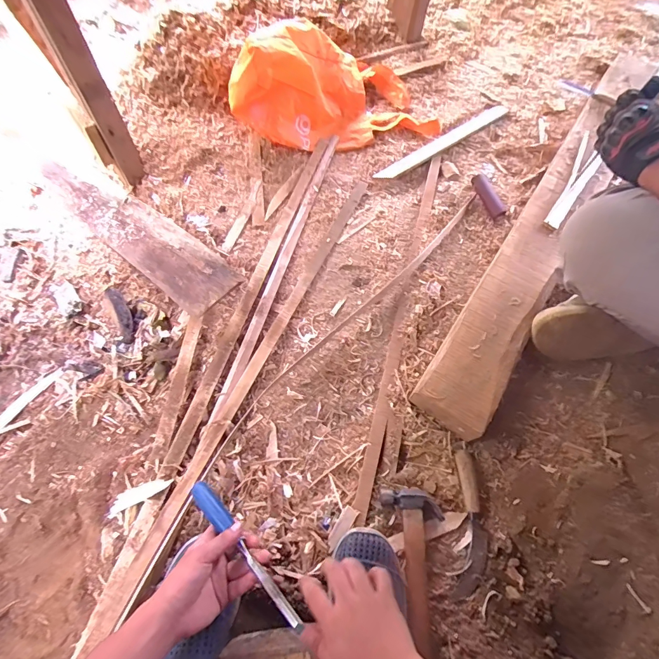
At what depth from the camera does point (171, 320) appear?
730 millimetres

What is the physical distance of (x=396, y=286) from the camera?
0.759m

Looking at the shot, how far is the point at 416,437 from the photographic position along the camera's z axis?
640mm

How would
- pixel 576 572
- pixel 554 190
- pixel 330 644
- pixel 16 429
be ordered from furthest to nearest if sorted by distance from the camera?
pixel 554 190 > pixel 16 429 > pixel 576 572 > pixel 330 644

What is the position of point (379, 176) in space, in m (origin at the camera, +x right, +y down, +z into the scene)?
(0.121, -0.366, 0.915)

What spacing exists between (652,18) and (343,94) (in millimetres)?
1024

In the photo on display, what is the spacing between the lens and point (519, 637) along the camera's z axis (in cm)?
52.5

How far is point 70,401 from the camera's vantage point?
0.656 meters

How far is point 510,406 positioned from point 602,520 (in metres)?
0.210

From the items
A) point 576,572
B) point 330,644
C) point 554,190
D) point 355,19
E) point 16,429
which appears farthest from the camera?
point 355,19

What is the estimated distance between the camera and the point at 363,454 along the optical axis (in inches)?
24.65

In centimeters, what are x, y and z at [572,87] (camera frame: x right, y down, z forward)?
(66.2, -65.9, 103.9)

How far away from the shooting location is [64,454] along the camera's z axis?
2.045ft

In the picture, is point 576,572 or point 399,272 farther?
point 399,272

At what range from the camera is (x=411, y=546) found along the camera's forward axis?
0.559 m

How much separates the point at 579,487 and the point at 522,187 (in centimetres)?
66.2

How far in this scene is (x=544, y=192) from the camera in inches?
31.85

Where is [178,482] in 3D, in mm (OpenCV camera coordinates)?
(-232, 234, 586)

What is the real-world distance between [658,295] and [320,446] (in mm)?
542

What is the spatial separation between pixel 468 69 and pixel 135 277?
3.537ft

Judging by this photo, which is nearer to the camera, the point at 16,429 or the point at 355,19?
the point at 16,429

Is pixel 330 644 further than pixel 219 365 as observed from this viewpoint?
No

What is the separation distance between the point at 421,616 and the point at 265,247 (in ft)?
2.231
